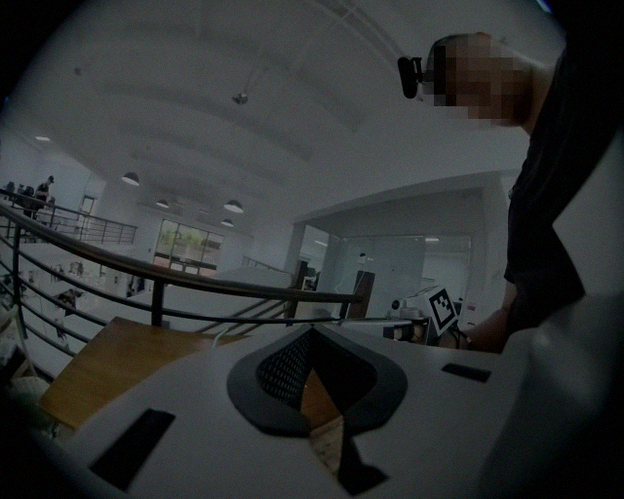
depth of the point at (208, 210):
17.3 feet
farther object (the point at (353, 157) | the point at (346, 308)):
the point at (353, 157)
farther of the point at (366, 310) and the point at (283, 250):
the point at (283, 250)
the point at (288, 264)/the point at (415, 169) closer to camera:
the point at (415, 169)
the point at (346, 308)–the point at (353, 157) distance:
6.9 feet
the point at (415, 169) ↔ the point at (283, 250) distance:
10.6 feet
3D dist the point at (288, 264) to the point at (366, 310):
8.0 feet
